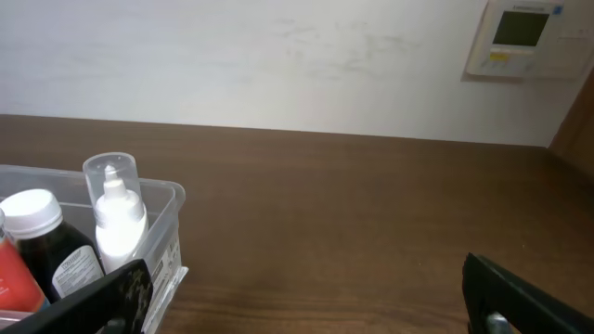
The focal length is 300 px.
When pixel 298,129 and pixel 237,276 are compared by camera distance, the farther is pixel 298,129.
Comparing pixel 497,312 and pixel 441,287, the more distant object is pixel 441,287.
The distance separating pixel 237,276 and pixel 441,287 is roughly 20.6 cm.
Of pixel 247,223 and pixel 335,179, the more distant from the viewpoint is pixel 335,179.
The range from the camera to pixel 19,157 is 46.8 cm.
